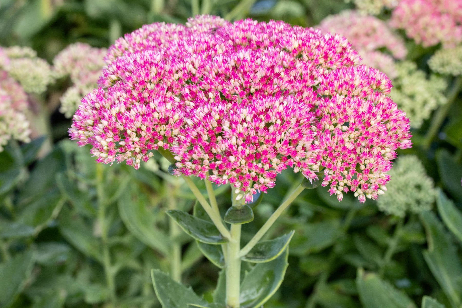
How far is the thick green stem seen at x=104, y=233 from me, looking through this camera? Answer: 42.5 cm.
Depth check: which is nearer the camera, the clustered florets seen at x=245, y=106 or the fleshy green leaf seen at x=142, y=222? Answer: The clustered florets.
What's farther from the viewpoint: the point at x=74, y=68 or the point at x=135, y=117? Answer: The point at x=74, y=68.
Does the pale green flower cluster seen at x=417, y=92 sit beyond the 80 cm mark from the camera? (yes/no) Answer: No.
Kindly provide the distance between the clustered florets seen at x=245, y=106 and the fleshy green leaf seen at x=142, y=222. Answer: 15.9 cm.
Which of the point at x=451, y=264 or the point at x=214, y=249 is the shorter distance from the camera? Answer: The point at x=214, y=249.
